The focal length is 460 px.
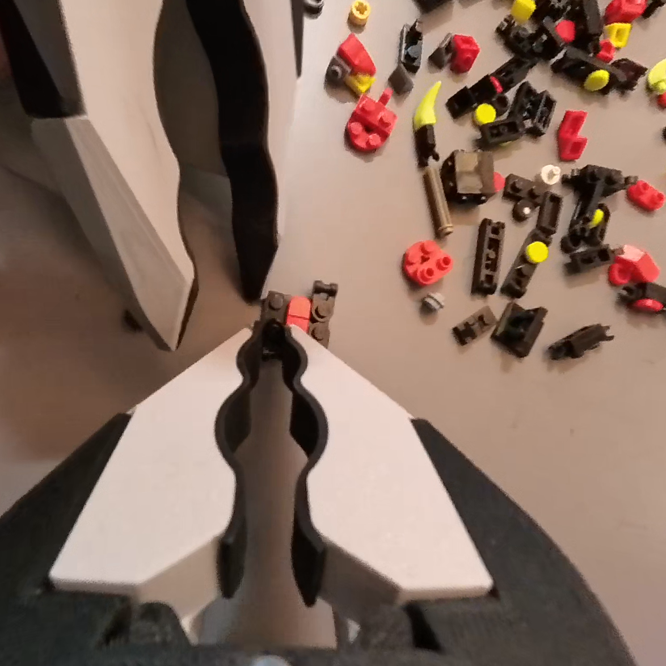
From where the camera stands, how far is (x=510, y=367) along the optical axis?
7.45 inches

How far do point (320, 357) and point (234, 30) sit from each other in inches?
3.30

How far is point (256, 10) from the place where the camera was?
0.117 meters

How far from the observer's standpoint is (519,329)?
0.184 meters

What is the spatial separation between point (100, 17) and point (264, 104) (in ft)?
0.168

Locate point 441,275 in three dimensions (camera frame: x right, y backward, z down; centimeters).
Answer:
(3.8, -17.7, -2.0)

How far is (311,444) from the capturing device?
101mm

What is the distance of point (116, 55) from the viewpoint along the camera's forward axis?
0.277 ft

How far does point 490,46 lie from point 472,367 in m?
0.132

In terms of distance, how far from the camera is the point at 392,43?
0.633 ft

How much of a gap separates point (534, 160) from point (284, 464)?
6.28 inches

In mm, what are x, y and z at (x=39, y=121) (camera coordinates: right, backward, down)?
(-55, -82, -39)

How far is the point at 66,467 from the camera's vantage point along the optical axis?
0.075 meters

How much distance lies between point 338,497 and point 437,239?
13.4 centimetres

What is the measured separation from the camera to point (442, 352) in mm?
181

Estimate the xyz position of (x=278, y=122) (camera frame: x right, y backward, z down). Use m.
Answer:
(-0.016, -0.133, -0.058)

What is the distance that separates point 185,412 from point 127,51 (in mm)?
70

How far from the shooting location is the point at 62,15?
0.074m
